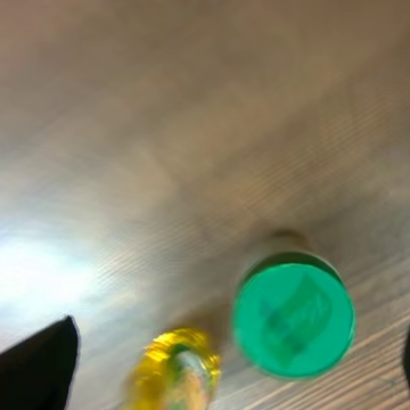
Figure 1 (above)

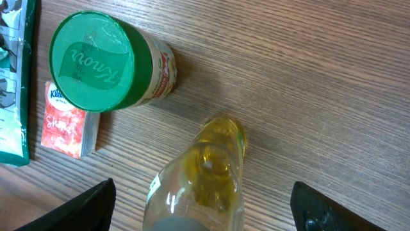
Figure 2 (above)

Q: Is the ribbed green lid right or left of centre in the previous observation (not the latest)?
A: Right
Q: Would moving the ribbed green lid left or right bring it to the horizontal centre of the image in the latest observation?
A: Right
